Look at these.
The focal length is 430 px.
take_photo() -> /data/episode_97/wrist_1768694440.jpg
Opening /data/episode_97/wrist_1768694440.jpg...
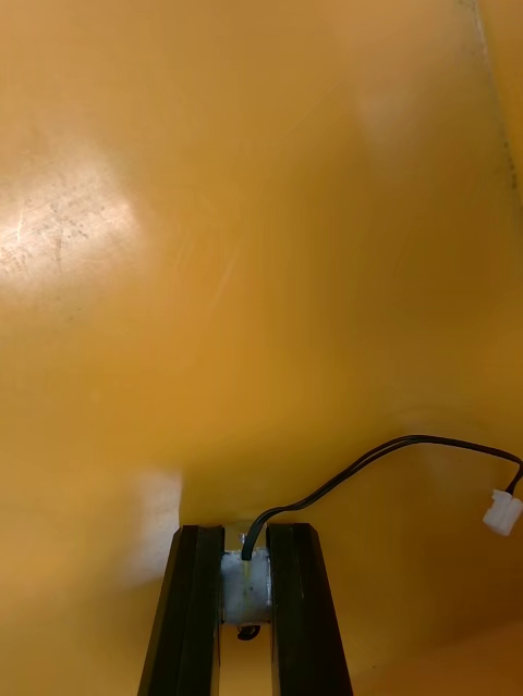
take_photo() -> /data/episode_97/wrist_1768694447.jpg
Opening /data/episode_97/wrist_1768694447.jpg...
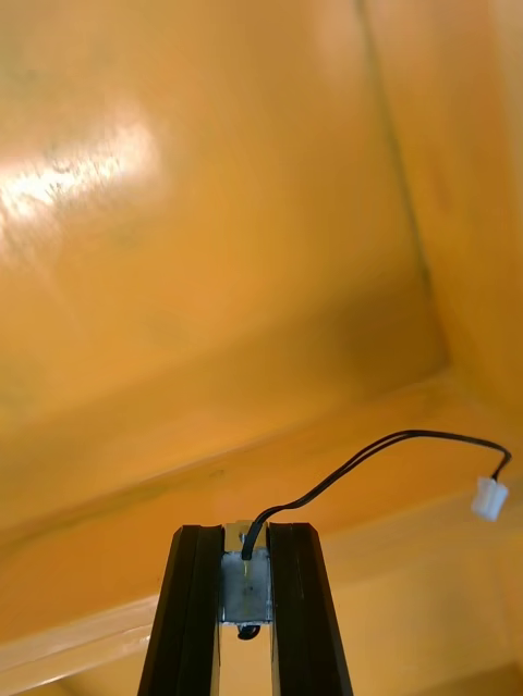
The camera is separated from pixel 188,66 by 152 mm.
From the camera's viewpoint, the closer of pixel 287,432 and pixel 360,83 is pixel 360,83.
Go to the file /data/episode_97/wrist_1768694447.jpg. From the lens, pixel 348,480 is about 179 mm away.
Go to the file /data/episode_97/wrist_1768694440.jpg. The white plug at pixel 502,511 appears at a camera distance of 97 mm.
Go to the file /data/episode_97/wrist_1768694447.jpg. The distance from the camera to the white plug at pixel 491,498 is 156 mm.
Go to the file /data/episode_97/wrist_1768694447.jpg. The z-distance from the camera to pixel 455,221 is 150 mm.
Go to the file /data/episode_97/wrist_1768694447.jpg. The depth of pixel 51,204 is 168 mm.
